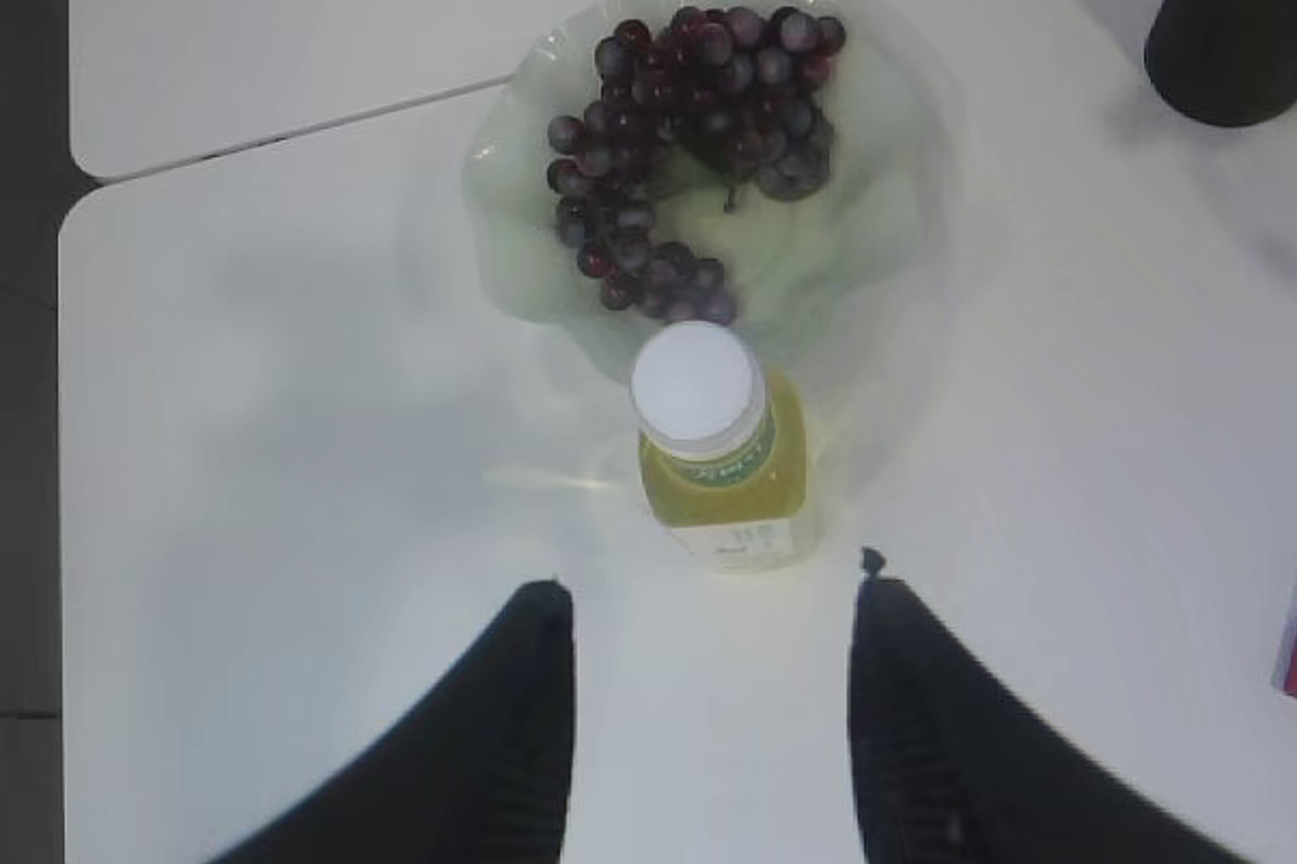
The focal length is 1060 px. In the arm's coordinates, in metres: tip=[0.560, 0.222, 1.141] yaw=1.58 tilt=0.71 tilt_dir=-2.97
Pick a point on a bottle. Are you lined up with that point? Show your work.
Bottle: pixel (724, 462)
Going straight down, the gripper lands at: (808, 721)
Error right in the image ≈ -0.019 m
Error up in the image ≈ 0.075 m
Image right, in the arm's axes = (cos(yaw), sin(yaw)) = (cos(1.58), sin(1.58)) = (-0.009, 1.000)
Image up, in the arm's axes = (-sin(yaw), cos(yaw)) = (-1.000, -0.009)
Move = error right × image right + error up × image up = -0.019 × (-0.009, 1.000) + 0.075 × (-1.000, -0.009) = (-0.075, -0.020) m
Target = tip + move = (0.560, 0.222) + (-0.075, -0.020) = (0.485, 0.202) m
Length of the move = √((-0.075)² + (-0.020)²) = 0.078 m
Lined up (within 0.02 m)? 0.078 ≥ 0.02, so no
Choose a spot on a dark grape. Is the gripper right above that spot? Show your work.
Dark grape: pixel (615, 63)
Going straight down, the gripper lands at: (808, 721)
Error right in the image ≈ -0.083 m
Error up in the image ≈ 0.302 m
Image right, in the arm's axes = (cos(yaw), sin(yaw)) = (cos(1.58), sin(1.58)) = (-0.009, 1.000)
Image up, in the arm's axes = (-sin(yaw), cos(yaw)) = (-1.000, -0.009)
Move = error right × image right + error up × image up = -0.083 × (-0.009, 1.000) + 0.302 × (-1.000, -0.009) = (-0.301, -0.086) m
Target = tip + move = (0.560, 0.222) + (-0.301, -0.086) = (0.259, 0.136) m
Length of the move = √((-0.301)² + (-0.086)²) = 0.313 m
Lined up (within 0.02 m)? 0.313 ≥ 0.02, so no
